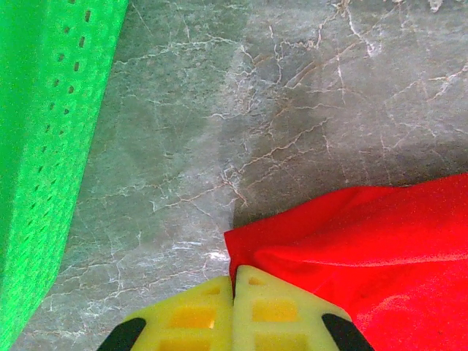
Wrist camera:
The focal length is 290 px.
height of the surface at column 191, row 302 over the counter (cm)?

Its height is 7.8 centimeters.

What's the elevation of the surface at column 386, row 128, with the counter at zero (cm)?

Its height is 0.0 centimeters.

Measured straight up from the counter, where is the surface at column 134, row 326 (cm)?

Its height is 8.7 centimeters.

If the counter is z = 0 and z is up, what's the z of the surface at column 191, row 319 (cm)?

Its height is 8.1 centimeters.

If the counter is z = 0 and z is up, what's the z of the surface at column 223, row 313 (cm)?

Its height is 8.1 centimeters.

